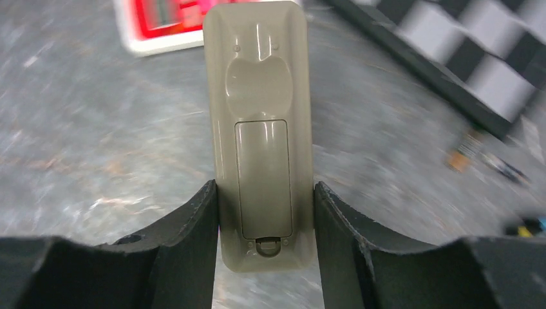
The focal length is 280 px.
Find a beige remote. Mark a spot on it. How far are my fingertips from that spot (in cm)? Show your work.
Where the fingertips would meet: pixel (268, 186), depth ≈ 15.0 cm
Beige remote: pixel (261, 96), depth ≈ 12.5 cm
Ahead = object depth − fingertip depth = 12.5 − 15.0 = -2.5 cm
Right of the fingertips ≈ -0.3 cm
Down from the fingertips ≈ -4.3 cm
Total distance = √(ahead² + right² + down²) = √((-2.5)² + (-0.3)² + (-4.3)²) = 5.0 cm
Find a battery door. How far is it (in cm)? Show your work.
Position in the image: (263, 174)
Opposite edges: (260, 121), (267, 236)
Size in pixels = √((267 − 260)² + (236 − 121)²) = 115 px
Actual size ≈ 5.4 cm
Depth = focal length × actual size / size in pixels = 280 × 5.4 / 115 = 13.1 cm
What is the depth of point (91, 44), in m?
0.22
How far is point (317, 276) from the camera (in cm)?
22.8
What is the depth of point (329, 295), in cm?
10.1
